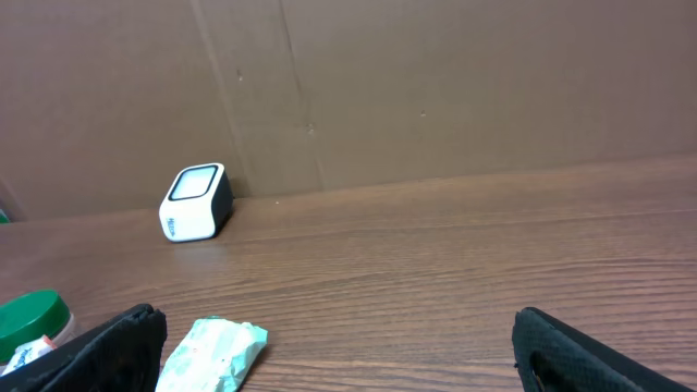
| the jar horizontal offset from tool tip | left 27cm |
| fingertips to the jar along approach axis | 16cm |
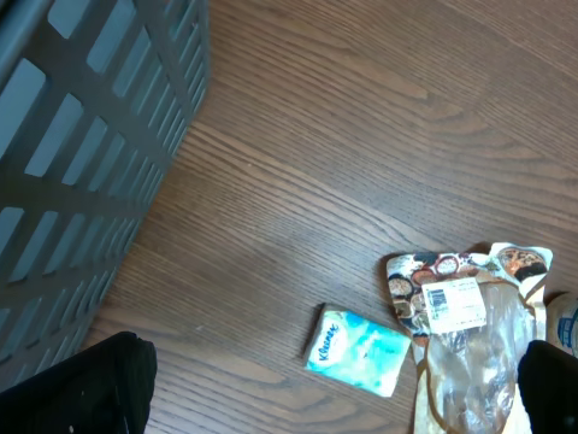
| the grey basket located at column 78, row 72 horizontal offset from tool tip | left 8cm |
| fingertips to the grey basket along approach axis | 6cm |
